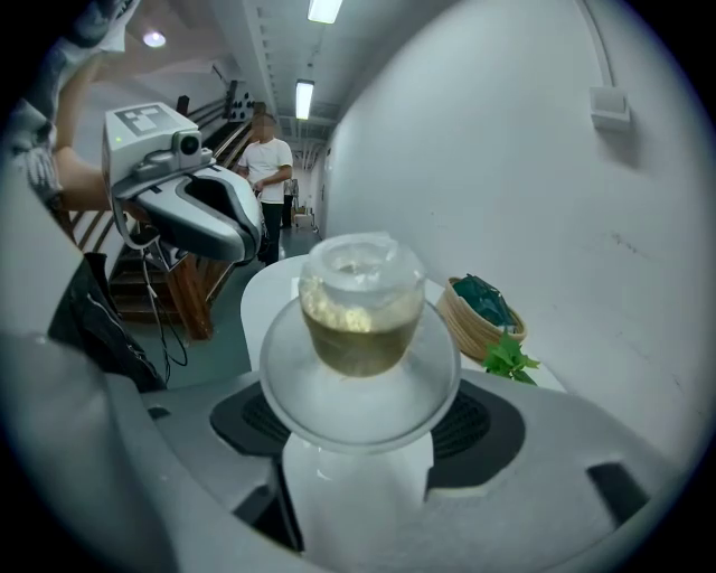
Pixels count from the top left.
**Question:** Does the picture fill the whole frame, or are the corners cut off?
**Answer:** The corners are dark because the wide fisheye view is round.

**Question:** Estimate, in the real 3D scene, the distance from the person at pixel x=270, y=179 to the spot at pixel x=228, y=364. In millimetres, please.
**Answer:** ~1703 millimetres

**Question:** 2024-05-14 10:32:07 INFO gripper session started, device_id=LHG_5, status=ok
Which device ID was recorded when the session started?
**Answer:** LHG_5

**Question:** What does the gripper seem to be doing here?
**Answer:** It seems to be handling a clear cup of liquid on a round saucer.

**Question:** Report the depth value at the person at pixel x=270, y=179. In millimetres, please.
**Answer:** ~1460 millimetres

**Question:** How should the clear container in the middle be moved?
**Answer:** Keep it level and move slowly.

